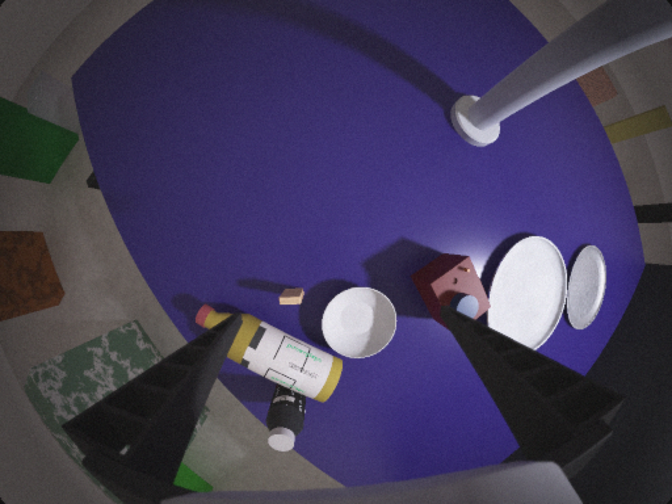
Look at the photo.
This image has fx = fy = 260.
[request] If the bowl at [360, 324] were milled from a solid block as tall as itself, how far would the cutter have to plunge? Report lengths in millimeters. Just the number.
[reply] 26
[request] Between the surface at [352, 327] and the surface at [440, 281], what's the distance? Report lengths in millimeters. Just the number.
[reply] 140
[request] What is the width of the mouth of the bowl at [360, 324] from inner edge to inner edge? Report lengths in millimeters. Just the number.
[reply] 97
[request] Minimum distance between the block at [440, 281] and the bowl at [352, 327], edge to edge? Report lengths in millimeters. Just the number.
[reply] 46
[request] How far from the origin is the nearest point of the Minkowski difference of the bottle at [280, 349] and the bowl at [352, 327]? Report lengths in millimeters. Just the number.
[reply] 7
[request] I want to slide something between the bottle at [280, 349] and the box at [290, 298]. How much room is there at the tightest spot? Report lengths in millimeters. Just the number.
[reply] 40
